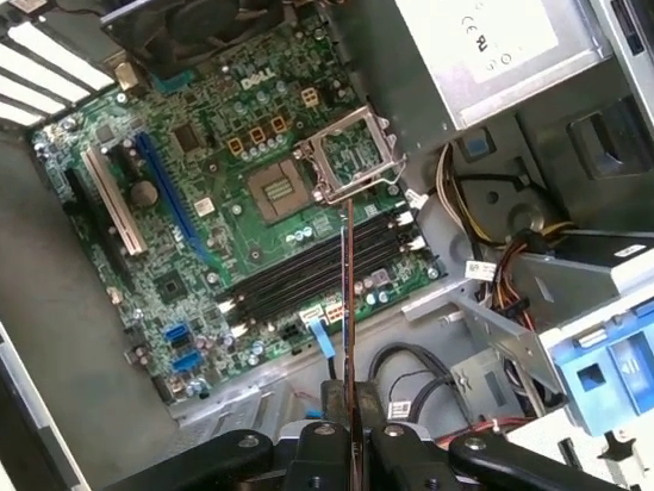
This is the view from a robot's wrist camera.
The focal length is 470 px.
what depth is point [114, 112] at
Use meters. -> It's 0.361 m away.
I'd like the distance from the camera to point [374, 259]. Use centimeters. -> 36.4 cm or so.
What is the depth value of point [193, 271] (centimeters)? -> The depth is 36.8 cm.
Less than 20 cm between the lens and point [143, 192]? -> No
